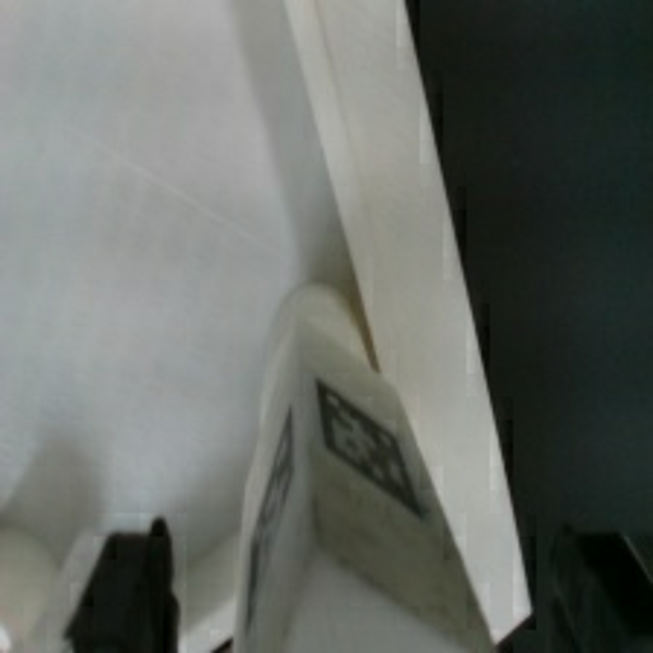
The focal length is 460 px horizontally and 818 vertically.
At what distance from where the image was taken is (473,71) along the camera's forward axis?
0.14 metres

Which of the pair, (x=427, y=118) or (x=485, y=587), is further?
(x=485, y=587)

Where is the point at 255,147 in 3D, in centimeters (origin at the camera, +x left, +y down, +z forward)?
(2.3, -3.0, 14.1)

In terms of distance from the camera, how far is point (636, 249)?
156 mm

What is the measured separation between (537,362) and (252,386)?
0.321ft

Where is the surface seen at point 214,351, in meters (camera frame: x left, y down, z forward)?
(0.038, 0.006, 0.150)

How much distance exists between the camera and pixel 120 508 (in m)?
0.16

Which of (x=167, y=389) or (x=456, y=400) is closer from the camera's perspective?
(x=456, y=400)

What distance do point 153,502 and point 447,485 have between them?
9.7 cm

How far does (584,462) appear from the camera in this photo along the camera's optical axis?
0.546ft

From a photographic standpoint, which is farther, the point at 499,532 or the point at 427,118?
the point at 499,532

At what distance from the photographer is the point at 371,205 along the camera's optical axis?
0.12 metres

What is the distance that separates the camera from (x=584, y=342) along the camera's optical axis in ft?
0.52

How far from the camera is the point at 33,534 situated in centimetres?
14.2

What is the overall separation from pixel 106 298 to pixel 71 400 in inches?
0.92

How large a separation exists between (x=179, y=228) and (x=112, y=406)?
0.04m

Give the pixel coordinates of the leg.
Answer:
[345, 467]

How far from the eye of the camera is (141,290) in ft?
0.48
